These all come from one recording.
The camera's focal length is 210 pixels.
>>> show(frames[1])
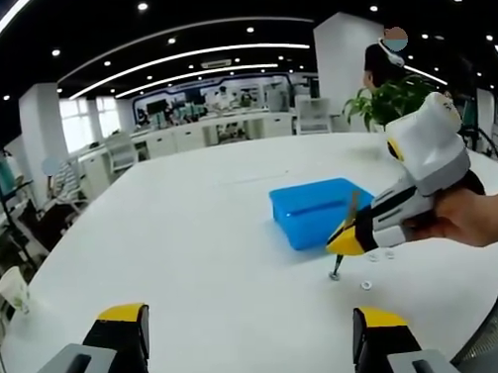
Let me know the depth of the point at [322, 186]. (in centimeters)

39.4cm

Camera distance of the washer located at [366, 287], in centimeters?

21.2cm

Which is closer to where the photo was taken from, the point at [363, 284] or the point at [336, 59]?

the point at [363, 284]

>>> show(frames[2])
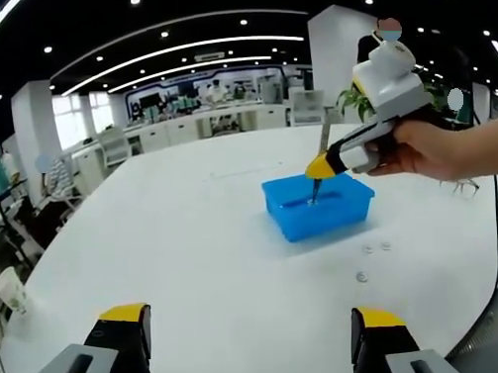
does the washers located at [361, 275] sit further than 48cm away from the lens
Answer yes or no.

no

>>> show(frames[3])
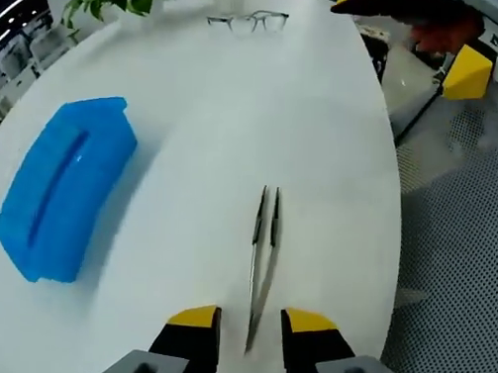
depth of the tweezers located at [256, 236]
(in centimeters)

14.2cm

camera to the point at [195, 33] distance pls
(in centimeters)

34.1cm

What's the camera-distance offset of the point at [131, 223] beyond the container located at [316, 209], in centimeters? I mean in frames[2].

12.3cm

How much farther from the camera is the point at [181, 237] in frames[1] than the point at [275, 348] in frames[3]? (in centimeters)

25.7cm

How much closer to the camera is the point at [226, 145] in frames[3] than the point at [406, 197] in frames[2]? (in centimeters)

18.5cm

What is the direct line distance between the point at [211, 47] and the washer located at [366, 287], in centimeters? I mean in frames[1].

499.5cm

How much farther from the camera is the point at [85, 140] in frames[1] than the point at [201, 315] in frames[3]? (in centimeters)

404.6cm

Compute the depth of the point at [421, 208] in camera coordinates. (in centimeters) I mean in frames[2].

32.5cm

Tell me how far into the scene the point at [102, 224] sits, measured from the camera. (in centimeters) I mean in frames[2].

41.5cm

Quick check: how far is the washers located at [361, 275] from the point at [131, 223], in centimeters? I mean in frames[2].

44.4cm

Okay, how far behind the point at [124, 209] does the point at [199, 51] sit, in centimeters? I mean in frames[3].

13.8cm

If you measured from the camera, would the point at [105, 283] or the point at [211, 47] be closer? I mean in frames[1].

the point at [105, 283]

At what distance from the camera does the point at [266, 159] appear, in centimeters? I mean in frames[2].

65.0cm

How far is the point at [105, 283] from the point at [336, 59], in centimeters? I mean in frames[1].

367.9cm

